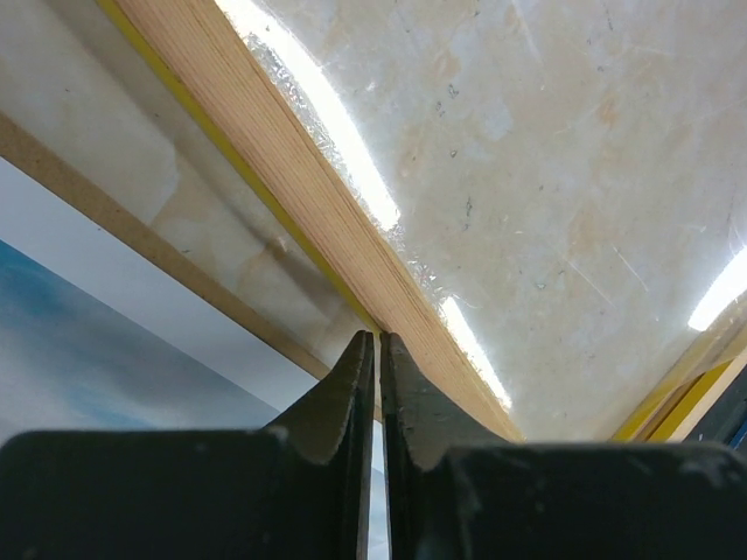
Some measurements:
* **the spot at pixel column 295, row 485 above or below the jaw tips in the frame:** below
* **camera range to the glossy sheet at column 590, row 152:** 0.19 meters
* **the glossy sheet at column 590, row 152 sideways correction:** 0.08 meters right
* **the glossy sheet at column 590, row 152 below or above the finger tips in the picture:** above
